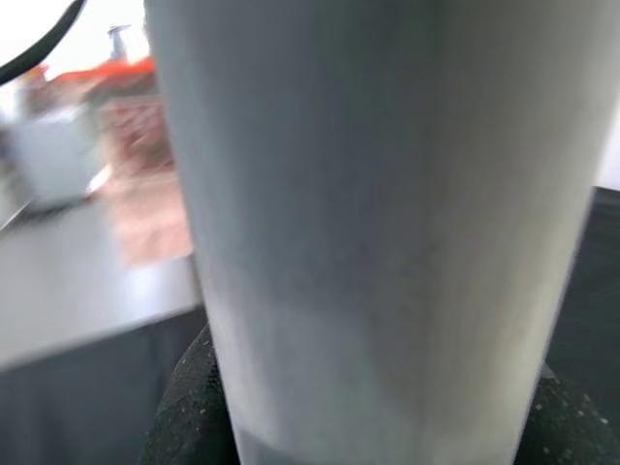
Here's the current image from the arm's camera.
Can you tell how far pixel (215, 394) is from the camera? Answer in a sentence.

Pixel (215, 394) has a depth from the camera of 2.6 inches.

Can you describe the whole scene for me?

A plain grey, tapered object takes up most of the view, with dark, speckled shapes on either side of its lower end. Behind it on the left is a light grey surface with blurry pinkish, reddish and grey items on it, and a bright area above. Dark areas lie below that surface and along the right side, and a black curved strip crosses the top left corner.

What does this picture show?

A smooth grey object that narrows toward the bottom fills the middle of the view, with a blurry grey surface and some reddish items behind it on the left.

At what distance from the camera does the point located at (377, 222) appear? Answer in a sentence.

Relative to the camera, the point located at (377, 222) sits at a depth of 1.8 inches.

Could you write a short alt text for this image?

Close-up of a tapered grey object in front of a blurred background.

